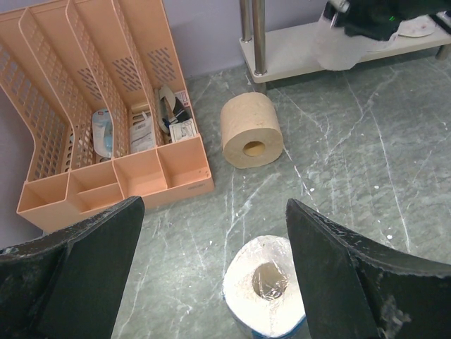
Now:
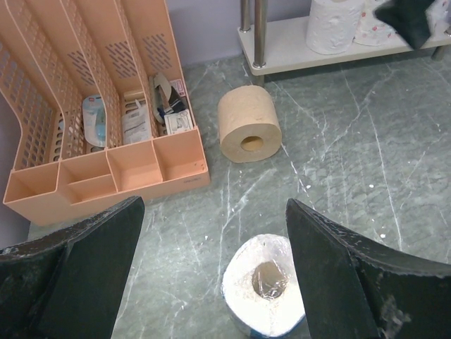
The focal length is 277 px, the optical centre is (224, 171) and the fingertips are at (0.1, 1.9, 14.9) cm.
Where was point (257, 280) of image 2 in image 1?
[257, 280]
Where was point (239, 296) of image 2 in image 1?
[240, 297]
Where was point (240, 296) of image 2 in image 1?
[240, 297]
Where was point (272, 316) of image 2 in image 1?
[272, 317]
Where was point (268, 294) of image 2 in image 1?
[268, 295]
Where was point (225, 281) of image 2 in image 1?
[225, 282]
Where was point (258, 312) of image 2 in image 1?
[259, 313]
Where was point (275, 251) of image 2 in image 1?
[275, 251]
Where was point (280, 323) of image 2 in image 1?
[281, 323]
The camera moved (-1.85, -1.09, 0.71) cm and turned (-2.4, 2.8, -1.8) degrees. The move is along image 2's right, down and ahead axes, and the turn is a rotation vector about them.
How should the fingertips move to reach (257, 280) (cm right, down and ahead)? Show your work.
Match in image 1: (257, 280)
Lens distortion: small
With the camera's turn undone = (257, 280) rotated by (2.4, -2.8, 1.8) degrees = (240, 267)
Parallax in x = 240 − 257 = -17 px
Pixels from centre = 240 − 224 = 16 px
Depth = (focal length × move right − pixels from centre × move ahead) ÷ parallax = (277 × (-1.85) − 16 × 0.71) ÷ (-17) = (-512.45 − 11.36) ÷ (-17) = -523.81 ÷ (-17) = 30.8 cm
Right of the camera = (x − centre x) × depth ÷ focal length = (257 − 224) × 30.8 ÷ 277 = 3.7 cm
Down from the camera = (y − centre y) × depth ÷ focal length = (280 − 171) × 30.8 ÷ 277 = 12.1 cm
Offset = (right, down, depth) − fingertips = (3.7, 12.1, 30.8) − (0.1, 1.9, 14.9) = (3.6, 10.2, 15.9) cm
Is that point where the fingertips would close? no
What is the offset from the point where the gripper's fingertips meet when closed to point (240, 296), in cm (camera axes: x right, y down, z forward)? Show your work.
Match in image 1: (240, 297)
Lens distortion: small
With the camera's turn undone = (240, 297) rotated by (2.4, -2.8, 1.8) degrees = (223, 283)
Parallax in x = 223 − 240 = -17 px
Pixels from centre = 223 − 224 = -1 px
Depth = (focal length × move right − pixels from centre × move ahead) ÷ parallax = (277 × (-1.85) − (-1) × 0.71) ÷ (-17) = (-512.45 − (-0.71)) ÷ (-17) = -511.74 ÷ (-17) = 30.1 cm
Right of the camera = (x − centre x) × depth ÷ focal length = (240 − 224) × 30.1 ÷ 277 = 1.7 cm
Down from the camera = (y − centre y) × depth ÷ focal length = (296 − 171) × 30.1 ÷ 277 = 13.6 cm
Offset = (right, down, depth) − fingertips = (1.7, 13.6, 30.1) − (0.1, 1.9, 14.9) = (1.6, 11.7, 15.2) cm
Is that point where the fingertips would close? no
